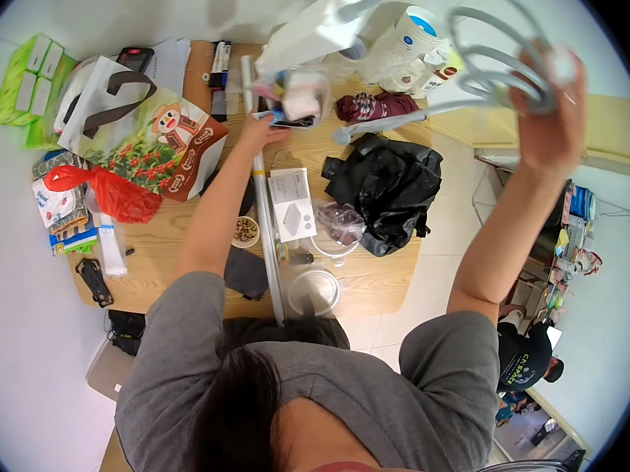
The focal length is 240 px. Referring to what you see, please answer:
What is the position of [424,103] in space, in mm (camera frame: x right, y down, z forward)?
(351, -415, 619)

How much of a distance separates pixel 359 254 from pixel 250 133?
1.429 feet

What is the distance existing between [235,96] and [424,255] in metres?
1.782

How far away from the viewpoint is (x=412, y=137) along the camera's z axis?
0.641 metres

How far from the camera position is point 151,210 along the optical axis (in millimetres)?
514

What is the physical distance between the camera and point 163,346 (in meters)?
0.181

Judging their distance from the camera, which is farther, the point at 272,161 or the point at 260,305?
the point at 260,305

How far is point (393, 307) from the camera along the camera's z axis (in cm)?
79.8

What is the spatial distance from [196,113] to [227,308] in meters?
0.500

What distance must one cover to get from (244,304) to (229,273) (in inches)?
3.85

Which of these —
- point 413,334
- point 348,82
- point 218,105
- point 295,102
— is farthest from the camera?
point 348,82

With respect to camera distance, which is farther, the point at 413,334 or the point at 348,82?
the point at 348,82

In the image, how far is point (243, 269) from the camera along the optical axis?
633 millimetres

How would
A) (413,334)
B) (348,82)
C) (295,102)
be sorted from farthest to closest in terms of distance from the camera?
(348,82) → (295,102) → (413,334)

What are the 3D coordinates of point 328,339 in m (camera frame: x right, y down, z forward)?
(0.036, 0.244, 0.534)

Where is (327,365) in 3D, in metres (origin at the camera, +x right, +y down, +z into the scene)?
(0.018, 0.157, 0.263)

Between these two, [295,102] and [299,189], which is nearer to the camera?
[295,102]

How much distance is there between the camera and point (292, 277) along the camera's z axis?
645 millimetres

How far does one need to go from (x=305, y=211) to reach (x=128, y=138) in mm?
418

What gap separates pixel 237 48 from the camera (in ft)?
1.489

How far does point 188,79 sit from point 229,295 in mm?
593

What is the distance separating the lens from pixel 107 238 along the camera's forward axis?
0.501 meters

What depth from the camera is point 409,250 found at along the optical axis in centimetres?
70.8
